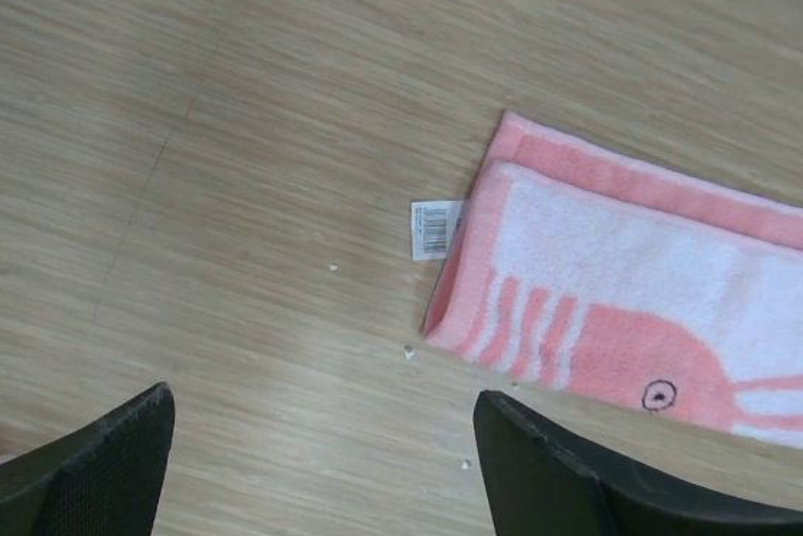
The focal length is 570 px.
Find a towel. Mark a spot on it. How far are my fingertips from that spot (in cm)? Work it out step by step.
Where the fingertips would meet: pixel (329, 400), depth ≈ 14.9 cm
Towel: pixel (605, 298), depth ≈ 30.8 cm
Ahead = object depth - fingertip depth = 30.8 - 14.9 = 15.9 cm
Right of the fingertips ≈ 14.7 cm
Down from the fingertips ≈ -3.6 cm
Straight-line distance = sqrt(ahead^2 + right^2 + down^2) = sqrt(15.9^2 + 14.7^2 + (-3.6)^2) = 22.0 cm
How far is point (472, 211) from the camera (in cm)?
28.8
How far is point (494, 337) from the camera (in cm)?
30.6
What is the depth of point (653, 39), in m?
0.290
